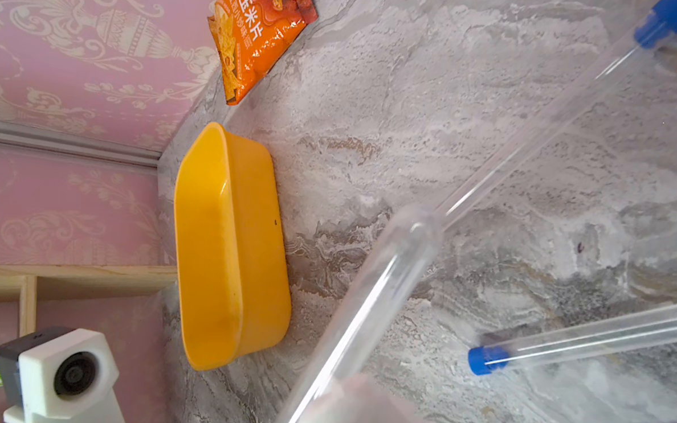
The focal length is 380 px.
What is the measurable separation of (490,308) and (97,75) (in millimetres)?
663

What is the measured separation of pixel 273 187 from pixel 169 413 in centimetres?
49.5

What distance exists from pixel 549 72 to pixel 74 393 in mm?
296

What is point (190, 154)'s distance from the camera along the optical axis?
1.563 feet

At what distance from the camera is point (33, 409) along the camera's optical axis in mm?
168

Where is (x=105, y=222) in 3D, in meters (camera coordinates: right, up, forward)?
(-0.468, -0.023, 0.763)

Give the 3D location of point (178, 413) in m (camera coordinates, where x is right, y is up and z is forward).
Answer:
(-0.279, -0.328, 0.634)

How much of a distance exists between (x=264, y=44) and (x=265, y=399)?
369mm

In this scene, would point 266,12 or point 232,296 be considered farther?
point 232,296

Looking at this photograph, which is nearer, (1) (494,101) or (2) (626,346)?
(2) (626,346)

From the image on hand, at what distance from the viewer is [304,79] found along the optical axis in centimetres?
41.6

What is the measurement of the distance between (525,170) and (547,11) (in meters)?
0.084

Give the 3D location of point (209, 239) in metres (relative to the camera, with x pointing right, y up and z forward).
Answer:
(-0.175, -0.037, 0.518)

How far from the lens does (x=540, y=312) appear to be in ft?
0.705

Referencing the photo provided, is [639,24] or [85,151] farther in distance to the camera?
[85,151]

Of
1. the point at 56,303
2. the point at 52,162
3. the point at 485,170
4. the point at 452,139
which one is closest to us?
the point at 485,170

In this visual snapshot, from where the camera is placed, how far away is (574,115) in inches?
8.23

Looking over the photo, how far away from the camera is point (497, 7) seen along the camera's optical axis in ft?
0.840

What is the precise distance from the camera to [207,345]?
17.96 inches

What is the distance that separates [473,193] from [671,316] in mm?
116

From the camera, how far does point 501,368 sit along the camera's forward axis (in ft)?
0.737

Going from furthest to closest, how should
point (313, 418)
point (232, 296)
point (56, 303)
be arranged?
point (56, 303) > point (232, 296) > point (313, 418)

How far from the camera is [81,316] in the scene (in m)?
0.684
